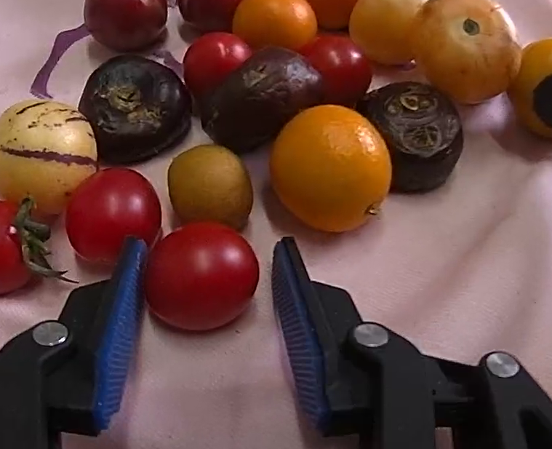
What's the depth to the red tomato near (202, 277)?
Maybe 10.9cm.
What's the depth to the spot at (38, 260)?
Maybe 11.7cm.
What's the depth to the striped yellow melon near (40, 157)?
Maybe 11.9cm.
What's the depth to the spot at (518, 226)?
Maybe 13.5cm.
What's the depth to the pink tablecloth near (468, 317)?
Maybe 12.0cm.
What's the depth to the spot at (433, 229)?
Maybe 14.1cm.
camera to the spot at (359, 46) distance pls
I'd say 17.5cm.
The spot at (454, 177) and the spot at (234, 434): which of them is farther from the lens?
Looks like the spot at (454, 177).
